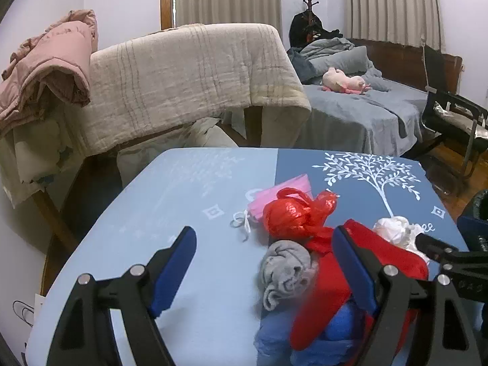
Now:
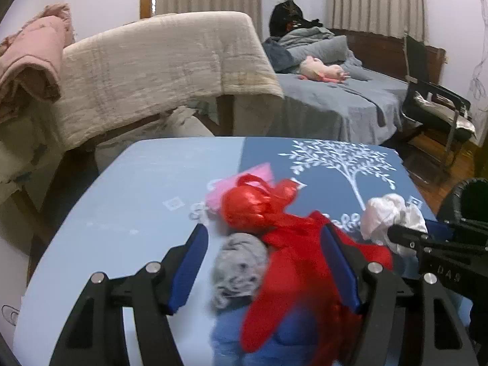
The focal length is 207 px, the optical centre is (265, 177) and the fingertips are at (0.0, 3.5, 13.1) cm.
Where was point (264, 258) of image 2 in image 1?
[308, 263]
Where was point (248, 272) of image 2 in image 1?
[300, 274]
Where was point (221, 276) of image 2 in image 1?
[269, 280]
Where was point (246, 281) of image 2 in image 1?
[298, 284]
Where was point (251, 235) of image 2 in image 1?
[296, 243]
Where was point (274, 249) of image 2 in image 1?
[318, 255]
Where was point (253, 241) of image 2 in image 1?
[298, 247]
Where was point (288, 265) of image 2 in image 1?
[335, 268]
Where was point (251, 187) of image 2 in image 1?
[292, 199]
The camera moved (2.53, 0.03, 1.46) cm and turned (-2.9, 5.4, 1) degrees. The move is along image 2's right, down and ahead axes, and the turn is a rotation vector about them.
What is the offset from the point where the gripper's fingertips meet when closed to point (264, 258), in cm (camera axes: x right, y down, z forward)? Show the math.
In image 1: (308, 263)
Lens distortion: too large to triangulate
Depth ~ 16.6 cm
Right of the camera ~ -0.1 cm
Down from the camera ~ 6.9 cm
Offset = (right, down, depth) - fingertips = (-0.1, 6.9, 16.6) - (0.0, 3.5, 13.1) = (-0.1, 3.4, 3.5) cm
Between the fingers? no
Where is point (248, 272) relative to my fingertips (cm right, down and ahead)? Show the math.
In image 1: (300, 274)
Lens distortion: too large to triangulate
Depth ~ 13.0 cm
Right of the camera ~ -1.1 cm
Down from the camera ~ 6.5 cm
Offset = (right, down, depth) - fingertips = (-1.1, 6.5, 13.0) - (0.0, 3.5, 13.1) = (-1.1, 3.0, -0.1) cm
Between the fingers? no
